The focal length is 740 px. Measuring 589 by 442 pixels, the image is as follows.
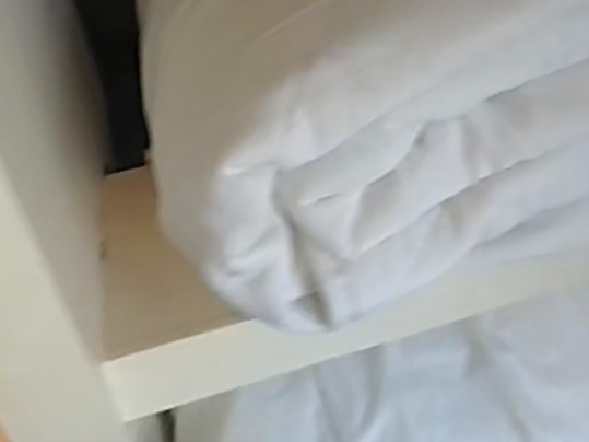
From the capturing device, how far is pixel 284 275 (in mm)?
335

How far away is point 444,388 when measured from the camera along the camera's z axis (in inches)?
17.84

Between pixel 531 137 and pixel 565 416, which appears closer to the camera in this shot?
pixel 531 137

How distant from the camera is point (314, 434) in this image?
0.463 meters

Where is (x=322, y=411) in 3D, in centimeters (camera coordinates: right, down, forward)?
(2.0, 11.5, 46.4)

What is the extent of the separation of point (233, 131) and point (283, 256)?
0.066m

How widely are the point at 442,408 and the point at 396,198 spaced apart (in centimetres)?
18.0

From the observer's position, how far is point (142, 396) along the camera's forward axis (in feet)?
1.365

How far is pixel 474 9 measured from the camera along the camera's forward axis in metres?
0.285

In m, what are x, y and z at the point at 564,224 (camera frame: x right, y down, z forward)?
(0.140, 0.002, 0.366)

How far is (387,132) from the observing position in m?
0.314

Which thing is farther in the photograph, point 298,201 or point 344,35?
point 298,201

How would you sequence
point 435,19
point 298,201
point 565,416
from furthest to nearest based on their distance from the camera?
point 565,416 → point 298,201 → point 435,19

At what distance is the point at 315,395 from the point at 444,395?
0.079 metres

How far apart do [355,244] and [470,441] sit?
18.8 cm

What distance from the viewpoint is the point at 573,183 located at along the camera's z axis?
1.129 ft

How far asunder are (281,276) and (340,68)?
9.9cm

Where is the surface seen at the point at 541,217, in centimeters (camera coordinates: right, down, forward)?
(12.3, -0.2, 35.3)

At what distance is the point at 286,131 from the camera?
29.1 cm

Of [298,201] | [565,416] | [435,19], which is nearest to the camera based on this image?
[435,19]

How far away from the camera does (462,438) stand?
447 millimetres

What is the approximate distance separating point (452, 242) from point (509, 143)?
0.053m
